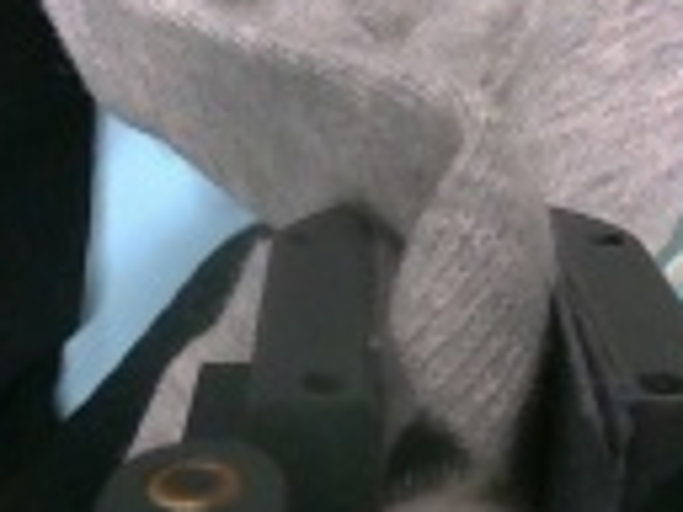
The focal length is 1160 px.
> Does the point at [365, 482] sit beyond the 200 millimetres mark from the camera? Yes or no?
No
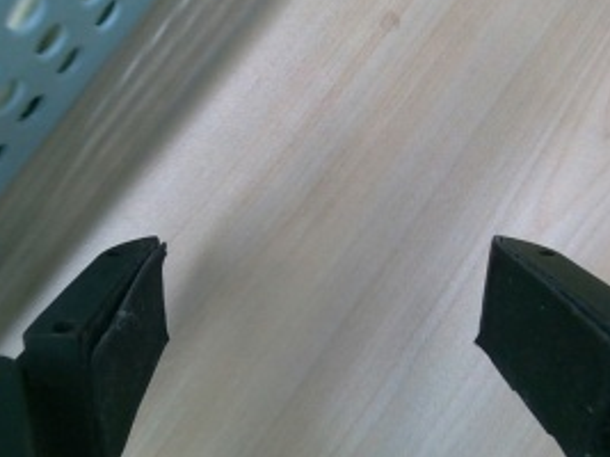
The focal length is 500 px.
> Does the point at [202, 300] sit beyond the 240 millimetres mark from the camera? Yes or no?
No
